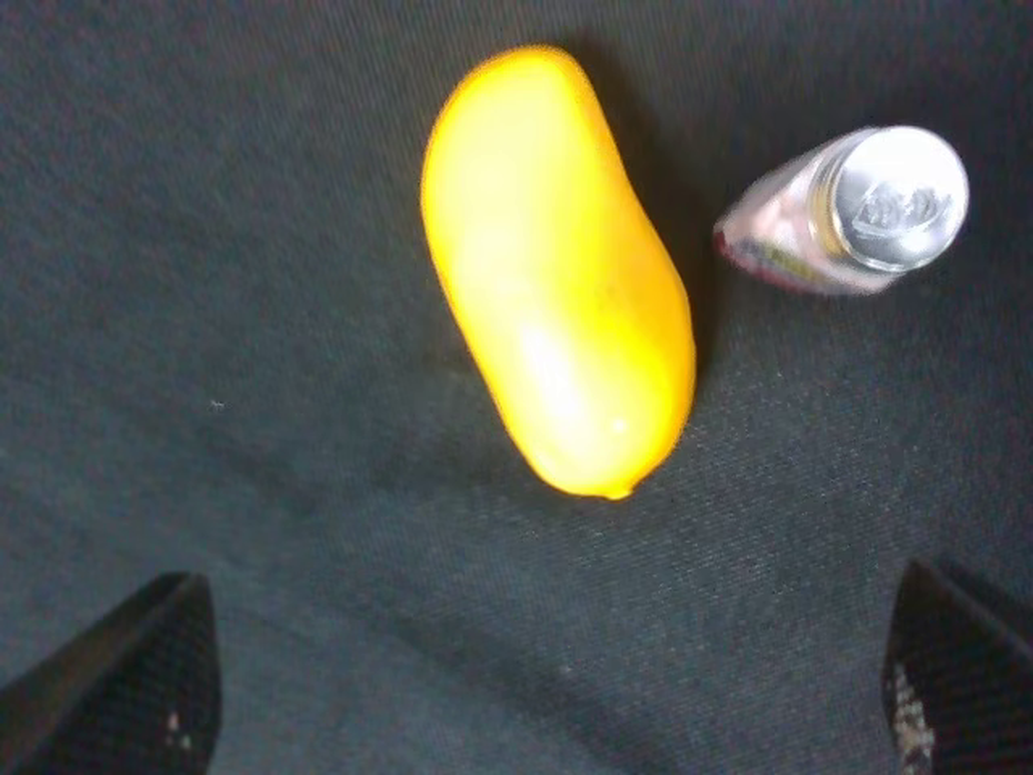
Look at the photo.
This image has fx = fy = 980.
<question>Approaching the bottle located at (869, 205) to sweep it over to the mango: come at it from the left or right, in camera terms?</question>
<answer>right</answer>
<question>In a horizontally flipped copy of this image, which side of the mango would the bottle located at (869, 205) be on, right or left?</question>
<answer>left</answer>
